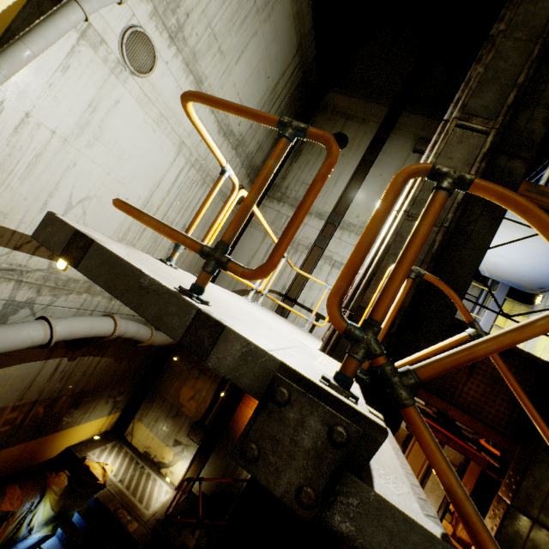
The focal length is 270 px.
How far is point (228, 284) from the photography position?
36.8 ft

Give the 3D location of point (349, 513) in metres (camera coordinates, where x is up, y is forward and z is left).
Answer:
(-0.99, 1.14, -0.31)

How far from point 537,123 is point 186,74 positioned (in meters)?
6.95

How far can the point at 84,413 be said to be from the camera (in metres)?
8.98

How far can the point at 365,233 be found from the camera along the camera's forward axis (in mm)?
1525

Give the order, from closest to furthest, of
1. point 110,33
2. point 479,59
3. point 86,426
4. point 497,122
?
point 497,122 → point 479,59 → point 110,33 → point 86,426

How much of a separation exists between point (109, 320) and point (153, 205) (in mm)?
3200

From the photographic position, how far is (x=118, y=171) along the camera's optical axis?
246 inches

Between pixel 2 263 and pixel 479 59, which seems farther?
pixel 2 263

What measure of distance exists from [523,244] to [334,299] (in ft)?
17.5

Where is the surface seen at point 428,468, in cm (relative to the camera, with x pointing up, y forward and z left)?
(-438, 619, -347)

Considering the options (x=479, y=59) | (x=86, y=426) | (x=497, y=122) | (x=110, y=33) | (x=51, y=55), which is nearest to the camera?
(x=497, y=122)

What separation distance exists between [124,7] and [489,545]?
7928 millimetres

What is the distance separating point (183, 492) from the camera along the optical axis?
804 cm

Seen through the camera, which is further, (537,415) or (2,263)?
(2,263)

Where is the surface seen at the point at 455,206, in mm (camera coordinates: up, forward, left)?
(861, 3465, -2279)

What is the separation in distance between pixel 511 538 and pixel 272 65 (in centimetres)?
1178

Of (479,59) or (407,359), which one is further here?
(479,59)

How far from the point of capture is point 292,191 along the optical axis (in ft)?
37.8

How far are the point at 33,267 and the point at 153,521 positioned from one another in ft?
26.5

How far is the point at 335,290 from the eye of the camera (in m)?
1.49

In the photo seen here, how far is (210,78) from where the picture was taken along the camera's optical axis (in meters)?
7.23

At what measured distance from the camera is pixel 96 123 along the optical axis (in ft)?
17.8
